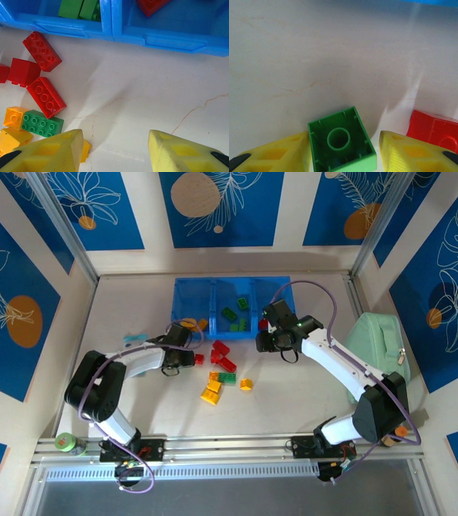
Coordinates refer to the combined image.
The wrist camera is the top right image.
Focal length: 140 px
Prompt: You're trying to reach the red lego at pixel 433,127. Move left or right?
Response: Right

